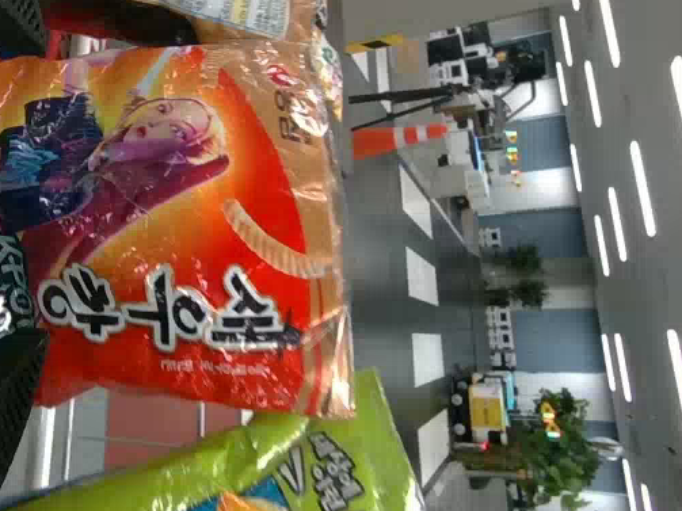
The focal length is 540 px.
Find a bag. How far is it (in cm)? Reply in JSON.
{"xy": [145, 191], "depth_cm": 19.6}
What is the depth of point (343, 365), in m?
0.211
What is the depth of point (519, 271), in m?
6.415
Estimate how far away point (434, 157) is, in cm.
596.7
